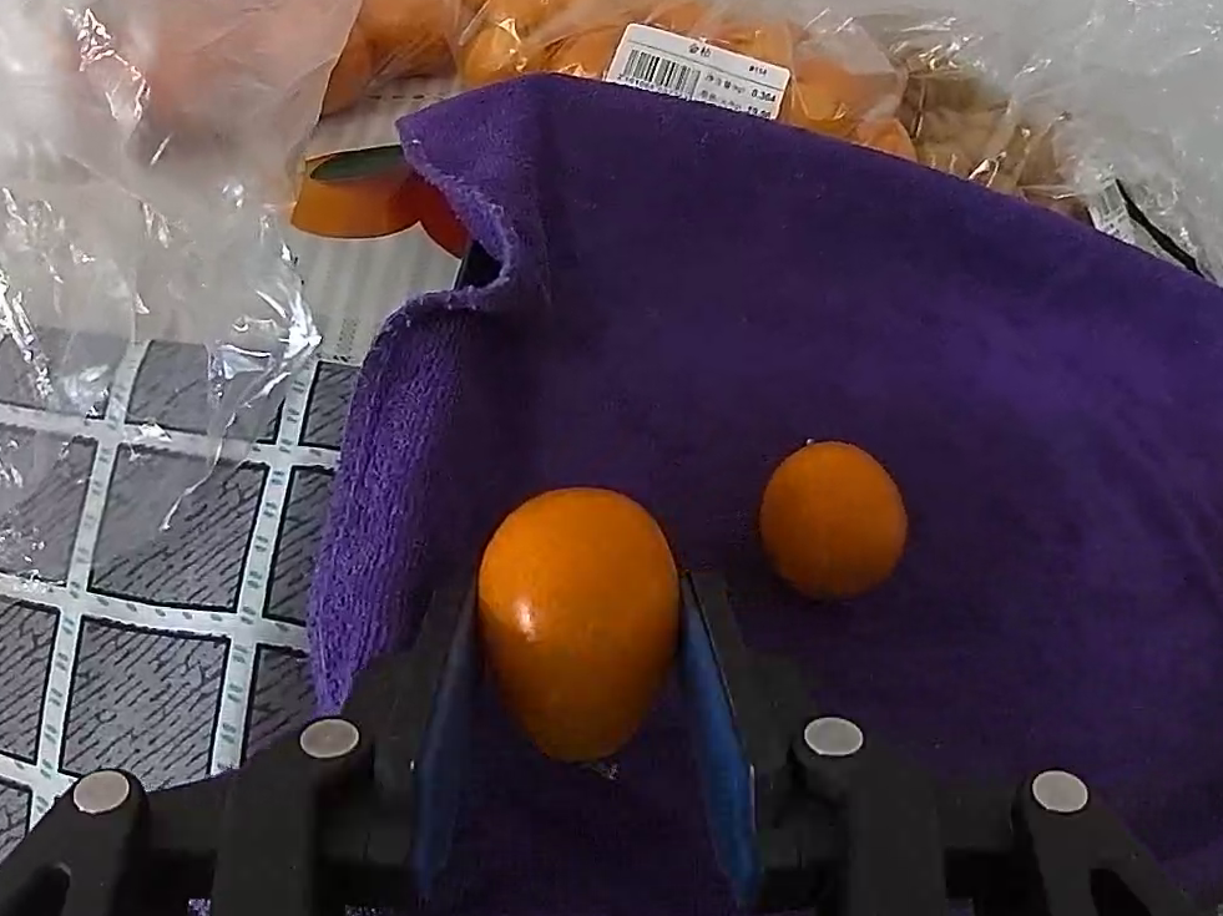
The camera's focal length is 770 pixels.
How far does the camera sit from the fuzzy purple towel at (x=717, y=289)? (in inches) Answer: Looks like 8.1 inches.
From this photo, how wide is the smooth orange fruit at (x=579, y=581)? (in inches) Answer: Looks like 1.1 inches.
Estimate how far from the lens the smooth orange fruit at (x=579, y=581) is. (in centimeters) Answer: The camera is 10.3 centimeters from the smooth orange fruit at (x=579, y=581).
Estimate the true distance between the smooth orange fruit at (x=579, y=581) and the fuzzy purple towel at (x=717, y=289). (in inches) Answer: Best guess: 4.8 inches.
